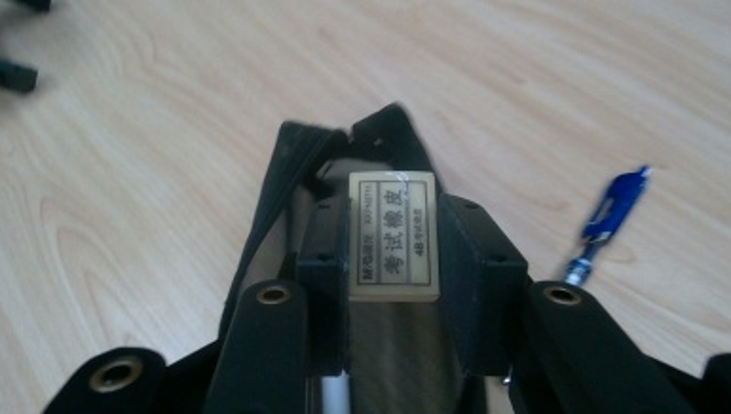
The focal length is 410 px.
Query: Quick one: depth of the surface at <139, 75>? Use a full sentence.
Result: From the viewpoint of this photo, the surface at <139, 75> is 304 millimetres away.
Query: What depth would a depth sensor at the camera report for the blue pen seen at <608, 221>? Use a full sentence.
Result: From the viewpoint of this photo, the blue pen seen at <608, 221> is 222 millimetres away.
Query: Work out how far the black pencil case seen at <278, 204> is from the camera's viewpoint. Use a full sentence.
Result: From where the picture was taken, the black pencil case seen at <278, 204> is about 165 millimetres away.
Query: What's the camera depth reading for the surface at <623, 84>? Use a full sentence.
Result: The estimated depth of the surface at <623, 84> from the camera is 274 millimetres.
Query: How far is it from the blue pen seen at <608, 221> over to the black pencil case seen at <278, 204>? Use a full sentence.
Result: Taking depth into account, the blue pen seen at <608, 221> and the black pencil case seen at <278, 204> are 174 millimetres apart.
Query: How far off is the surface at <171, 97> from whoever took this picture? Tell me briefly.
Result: The surface at <171, 97> is at a depth of 291 millimetres.
